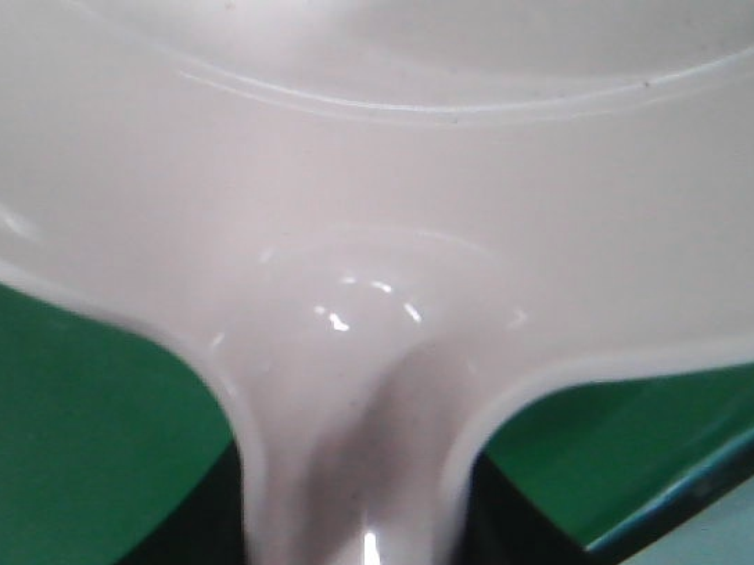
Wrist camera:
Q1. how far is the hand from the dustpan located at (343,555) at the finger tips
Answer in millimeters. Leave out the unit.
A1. 21

